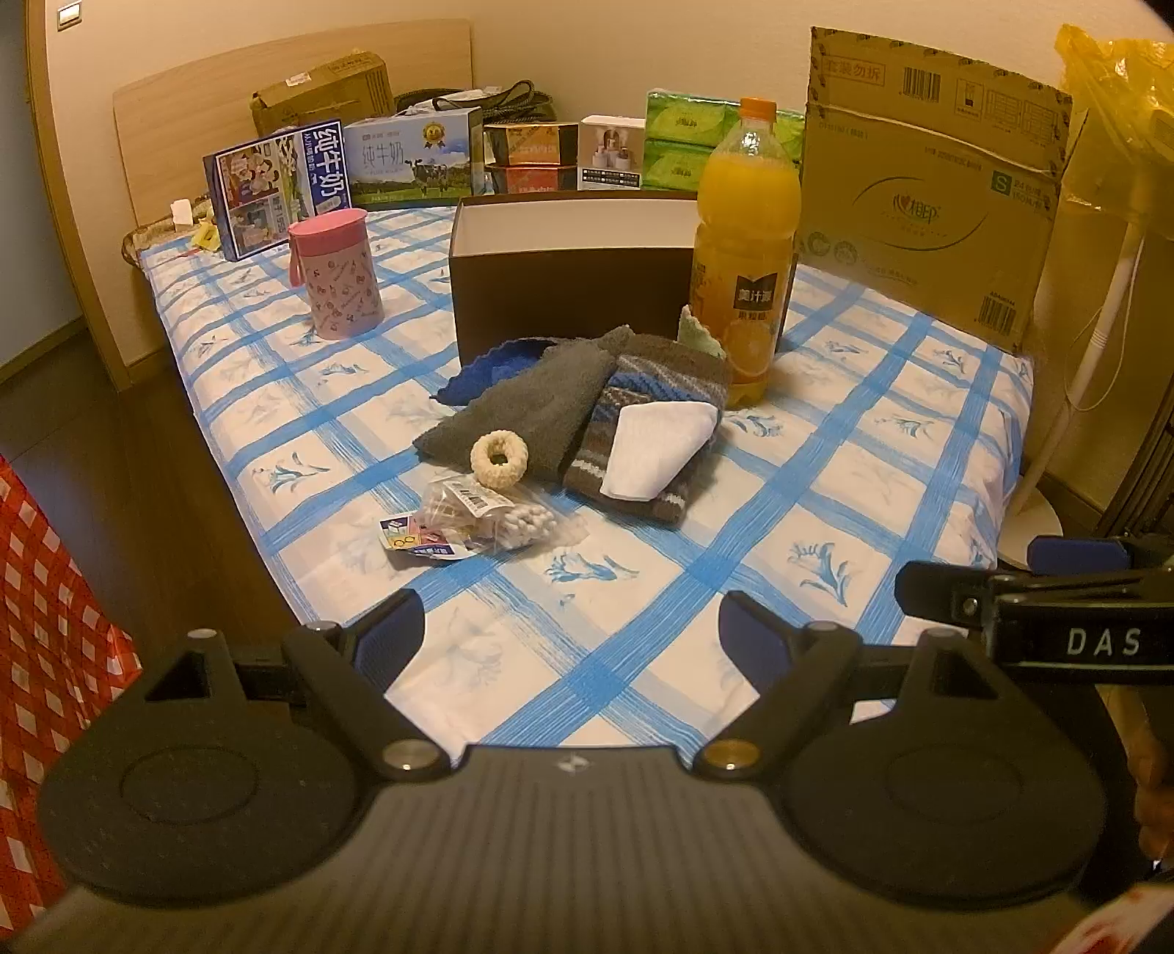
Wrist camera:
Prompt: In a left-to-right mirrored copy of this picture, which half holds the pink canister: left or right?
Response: right

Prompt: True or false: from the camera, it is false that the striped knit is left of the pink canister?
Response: true

